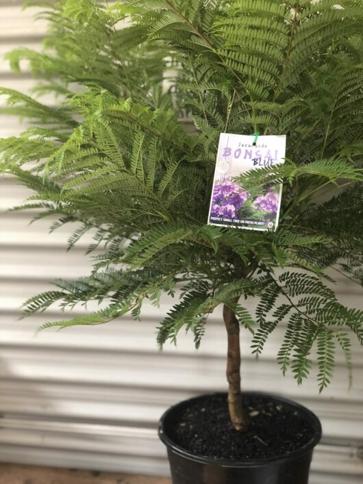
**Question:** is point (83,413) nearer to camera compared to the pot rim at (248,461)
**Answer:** No.

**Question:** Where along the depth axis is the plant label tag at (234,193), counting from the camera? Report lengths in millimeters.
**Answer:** Around 1090 millimeters.

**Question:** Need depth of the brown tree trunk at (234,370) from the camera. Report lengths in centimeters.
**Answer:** Around 132.1 centimeters.

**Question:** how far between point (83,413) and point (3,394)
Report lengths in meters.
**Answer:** Around 0.204 meters.

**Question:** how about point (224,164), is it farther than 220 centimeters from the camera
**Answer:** No.

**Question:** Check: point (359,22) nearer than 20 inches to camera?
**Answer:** No.

